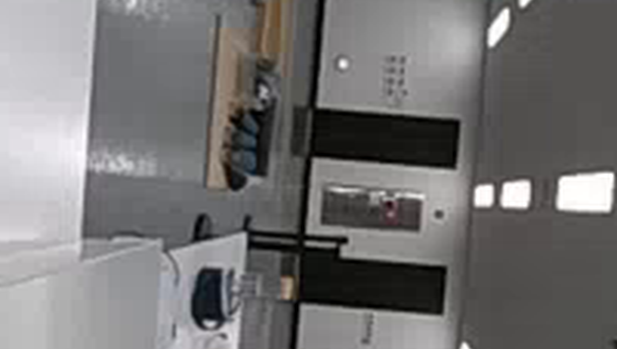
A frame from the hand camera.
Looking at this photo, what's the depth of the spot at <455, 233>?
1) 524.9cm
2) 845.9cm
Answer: 2
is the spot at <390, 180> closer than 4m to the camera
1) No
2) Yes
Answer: 1
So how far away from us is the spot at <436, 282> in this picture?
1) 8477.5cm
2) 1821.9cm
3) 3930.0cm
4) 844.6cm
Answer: 4
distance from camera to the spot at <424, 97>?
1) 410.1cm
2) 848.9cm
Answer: 2
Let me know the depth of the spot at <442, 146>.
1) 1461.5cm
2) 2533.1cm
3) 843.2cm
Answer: 3
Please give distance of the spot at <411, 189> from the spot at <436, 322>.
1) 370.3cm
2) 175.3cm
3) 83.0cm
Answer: 2
